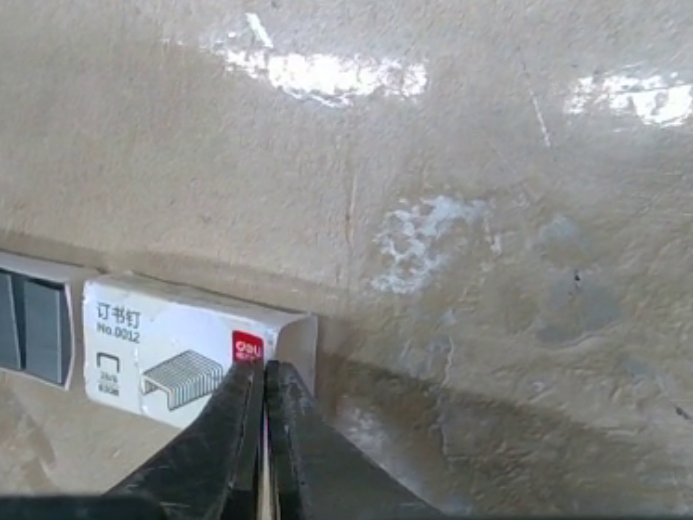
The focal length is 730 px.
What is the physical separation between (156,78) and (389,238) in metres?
0.070

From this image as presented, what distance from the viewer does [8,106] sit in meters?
0.194

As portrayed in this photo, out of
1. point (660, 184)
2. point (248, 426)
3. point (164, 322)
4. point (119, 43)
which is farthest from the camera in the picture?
point (119, 43)

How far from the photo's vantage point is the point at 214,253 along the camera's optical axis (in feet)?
0.564

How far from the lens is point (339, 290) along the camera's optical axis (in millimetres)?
160

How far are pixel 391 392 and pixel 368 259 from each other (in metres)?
0.029

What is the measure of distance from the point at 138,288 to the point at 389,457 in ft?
0.220

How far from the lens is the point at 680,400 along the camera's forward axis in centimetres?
13.6

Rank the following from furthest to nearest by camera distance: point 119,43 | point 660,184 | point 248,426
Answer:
point 119,43 → point 660,184 → point 248,426

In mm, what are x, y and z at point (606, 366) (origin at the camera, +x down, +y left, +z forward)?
(20, -48, 140)

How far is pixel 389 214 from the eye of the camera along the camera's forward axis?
0.154m

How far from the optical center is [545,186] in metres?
0.142

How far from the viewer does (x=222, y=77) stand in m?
0.167

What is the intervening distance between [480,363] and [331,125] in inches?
2.30

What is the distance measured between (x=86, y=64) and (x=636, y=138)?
0.129 metres

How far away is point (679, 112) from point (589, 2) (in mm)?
25

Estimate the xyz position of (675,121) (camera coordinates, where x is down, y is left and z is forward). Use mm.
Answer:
(-24, -56, 133)

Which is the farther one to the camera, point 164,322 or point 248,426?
point 164,322

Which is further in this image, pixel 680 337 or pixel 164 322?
pixel 164 322

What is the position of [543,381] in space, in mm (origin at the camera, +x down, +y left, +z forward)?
(24, -38, 145)

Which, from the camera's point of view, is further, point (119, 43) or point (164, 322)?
point (119, 43)

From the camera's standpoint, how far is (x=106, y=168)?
182mm

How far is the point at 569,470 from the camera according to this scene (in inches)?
5.69
